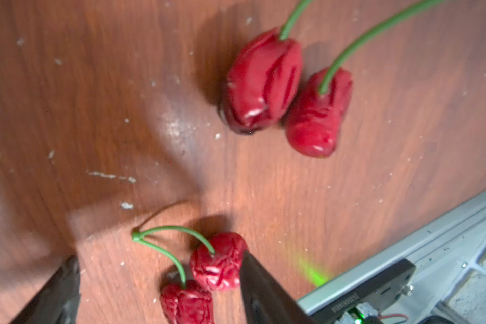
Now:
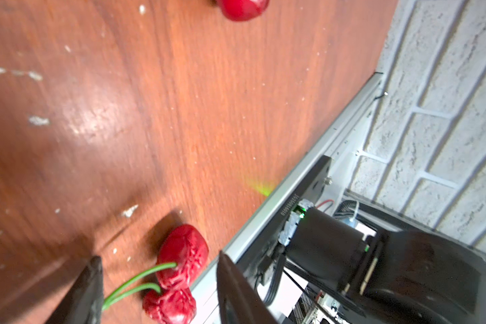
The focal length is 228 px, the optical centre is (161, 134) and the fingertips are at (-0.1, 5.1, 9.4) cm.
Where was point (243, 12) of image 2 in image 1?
[308, 153]
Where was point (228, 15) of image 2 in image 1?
[294, 147]
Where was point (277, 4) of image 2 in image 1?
[356, 120]
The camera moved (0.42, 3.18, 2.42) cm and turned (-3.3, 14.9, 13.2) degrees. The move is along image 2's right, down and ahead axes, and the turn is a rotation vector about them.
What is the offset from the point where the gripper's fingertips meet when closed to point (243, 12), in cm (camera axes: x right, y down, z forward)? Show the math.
Match in image 1: (308, 153)
Lens distortion: small, but non-square pixels can throw off triangulation
Depth ~ 8.1 cm
Right of the camera ~ 2.9 cm
Down from the camera ~ -4.1 cm
Offset = (right, down, depth) - fingertips = (2.9, -4.1, 8.1) - (-0.1, 5.1, 9.4) = (3.0, -9.2, -1.3) cm
Between the fingers? no
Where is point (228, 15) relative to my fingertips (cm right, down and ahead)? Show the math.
Match in image 1: (294, 147)
Lens distortion: small, but non-square pixels can throw off triangulation
Depth ~ 8.4 cm
Right of the camera ~ 2.5 cm
Down from the camera ~ -4.1 cm
Offset = (right, down, depth) - fingertips = (2.5, -4.1, 8.4) - (-0.1, 5.1, 9.4) = (2.6, -9.2, -1.0) cm
Between the fingers? no
